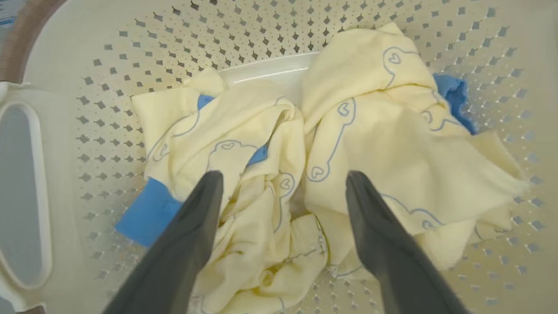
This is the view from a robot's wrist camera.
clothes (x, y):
column 391, row 147
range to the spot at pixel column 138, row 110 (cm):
23.9
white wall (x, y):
no white wall visible
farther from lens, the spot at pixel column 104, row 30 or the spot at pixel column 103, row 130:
spot at pixel column 103, row 130
